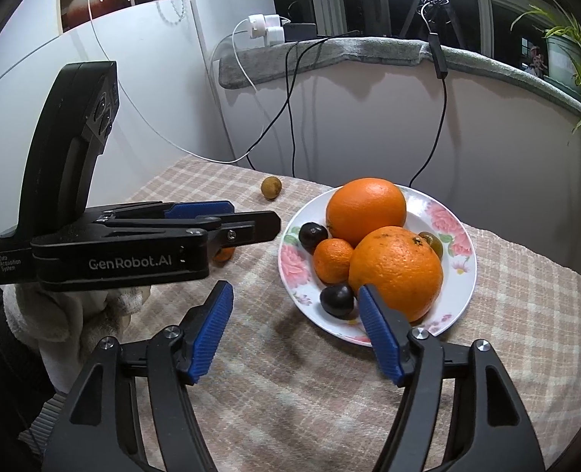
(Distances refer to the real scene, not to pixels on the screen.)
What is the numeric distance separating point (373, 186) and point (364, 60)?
0.233 metres

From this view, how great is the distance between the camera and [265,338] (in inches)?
7.22

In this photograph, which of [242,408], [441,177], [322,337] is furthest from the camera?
[441,177]

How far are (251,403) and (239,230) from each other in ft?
0.431

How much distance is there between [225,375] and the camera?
0.161 meters

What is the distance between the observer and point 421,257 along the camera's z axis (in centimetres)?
13.5

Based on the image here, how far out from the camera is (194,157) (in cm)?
45.9

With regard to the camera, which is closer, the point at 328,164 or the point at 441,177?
the point at 441,177

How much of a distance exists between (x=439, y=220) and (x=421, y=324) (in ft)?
0.375

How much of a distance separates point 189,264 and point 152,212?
0.095 metres

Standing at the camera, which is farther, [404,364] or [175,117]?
[175,117]

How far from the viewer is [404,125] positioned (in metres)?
0.318

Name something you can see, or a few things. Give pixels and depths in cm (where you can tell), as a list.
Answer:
- small mandarin [332,260]: 18.1 cm
- loose mandarin [223,254]
- flowered plate [465,267]: 15.9 cm
- brown kiwi-like fruit [271,187]: 29.9 cm
- greenish fruit [431,242]

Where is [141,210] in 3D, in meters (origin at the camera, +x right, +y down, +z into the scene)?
(-0.107, -0.018, 0.144)

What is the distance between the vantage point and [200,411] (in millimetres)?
138

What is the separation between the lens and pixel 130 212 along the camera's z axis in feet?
0.445

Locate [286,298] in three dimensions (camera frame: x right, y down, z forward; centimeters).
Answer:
(-0.4, 5.7, 20.8)

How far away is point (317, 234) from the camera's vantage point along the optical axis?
0.202m
